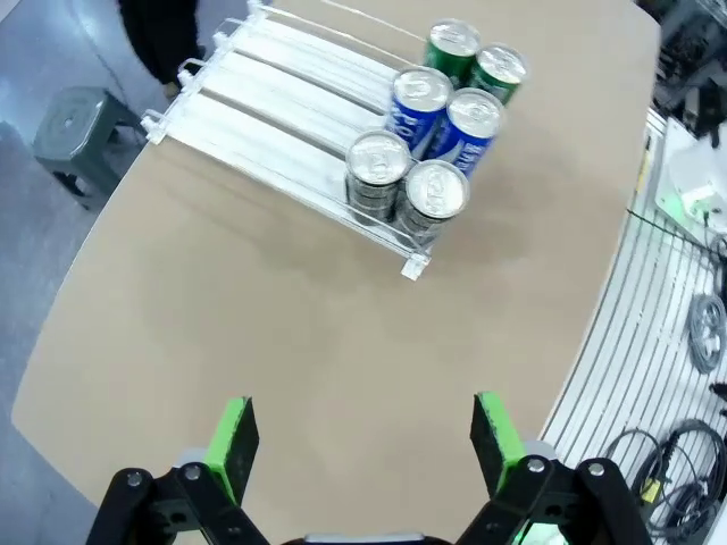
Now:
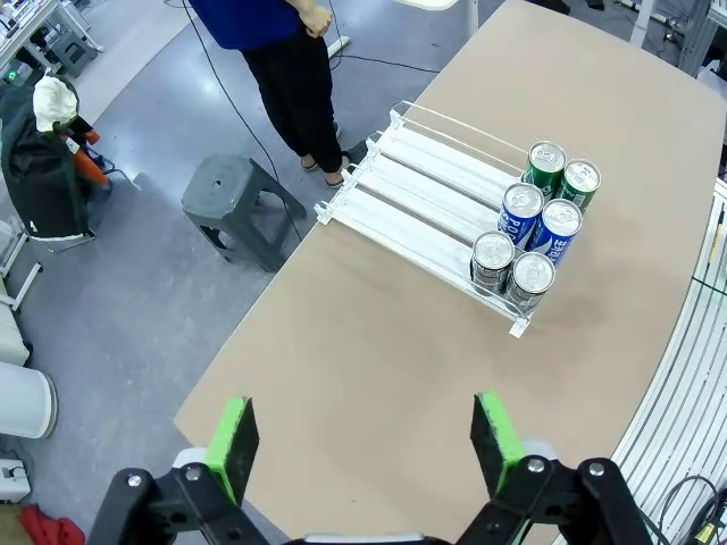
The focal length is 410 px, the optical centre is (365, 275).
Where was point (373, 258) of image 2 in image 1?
[218, 182]
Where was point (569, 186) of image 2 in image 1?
[485, 75]
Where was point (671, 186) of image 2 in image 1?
[600, 99]
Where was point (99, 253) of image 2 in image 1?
out of view
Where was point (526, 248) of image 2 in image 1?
[424, 158]
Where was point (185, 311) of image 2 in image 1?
[47, 271]
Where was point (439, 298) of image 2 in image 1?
[306, 230]
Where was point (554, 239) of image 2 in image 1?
[465, 141]
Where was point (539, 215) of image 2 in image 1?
[443, 109]
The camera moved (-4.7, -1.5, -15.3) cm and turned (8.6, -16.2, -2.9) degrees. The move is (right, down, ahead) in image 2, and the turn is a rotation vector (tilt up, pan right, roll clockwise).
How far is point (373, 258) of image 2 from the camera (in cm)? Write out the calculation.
In image 1: (218, 182)
Lens distortion: too large to triangulate
Depth ≈ 64.9 cm
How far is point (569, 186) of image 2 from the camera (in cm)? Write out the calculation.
In image 1: (485, 75)
Lens distortion: too large to triangulate
Depth ≈ 47.6 cm
